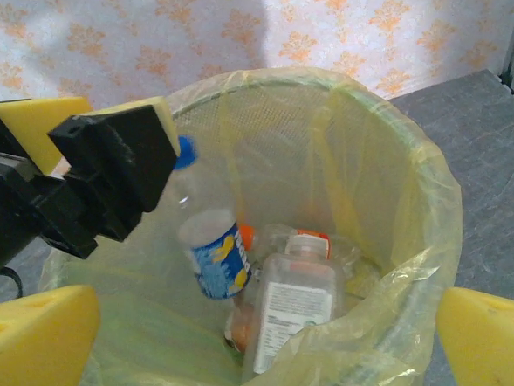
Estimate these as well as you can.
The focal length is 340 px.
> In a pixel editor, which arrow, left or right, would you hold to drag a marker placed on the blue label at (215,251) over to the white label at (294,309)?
right
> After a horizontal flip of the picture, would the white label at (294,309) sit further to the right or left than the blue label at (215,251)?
left
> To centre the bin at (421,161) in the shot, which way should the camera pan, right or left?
right
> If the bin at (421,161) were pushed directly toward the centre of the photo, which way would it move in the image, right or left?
left
